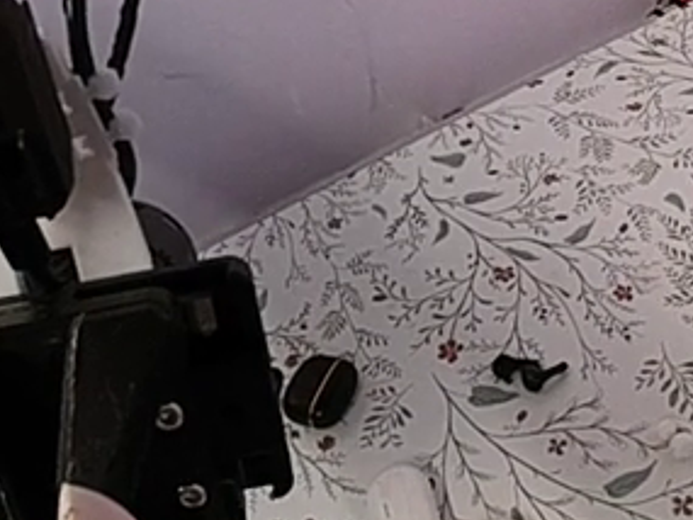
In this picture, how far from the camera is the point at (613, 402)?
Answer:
approx. 19.4 in
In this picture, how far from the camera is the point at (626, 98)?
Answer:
approx. 27.6 in
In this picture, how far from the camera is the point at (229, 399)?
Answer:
approx. 7.7 in
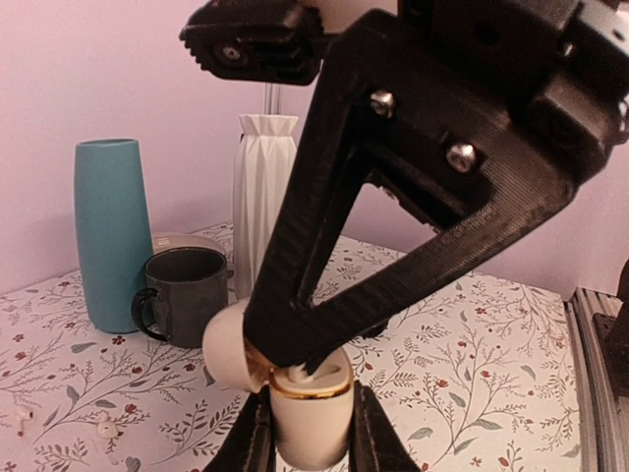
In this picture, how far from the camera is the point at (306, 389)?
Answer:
approx. 2.8 in
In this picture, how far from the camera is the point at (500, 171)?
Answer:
approx. 2.3 in
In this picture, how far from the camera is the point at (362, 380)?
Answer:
approx. 12.1 in
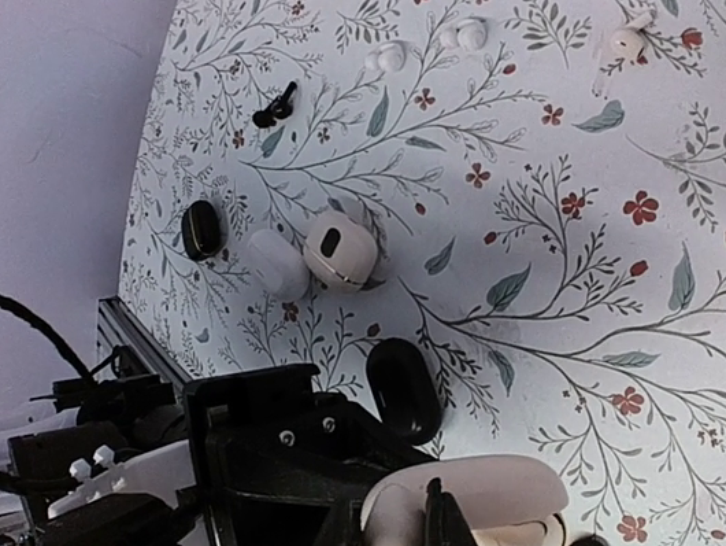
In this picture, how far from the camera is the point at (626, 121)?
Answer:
approx. 7.8 in
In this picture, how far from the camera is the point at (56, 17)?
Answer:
approx. 17.8 in
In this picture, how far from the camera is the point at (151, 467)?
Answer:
approx. 6.1 in
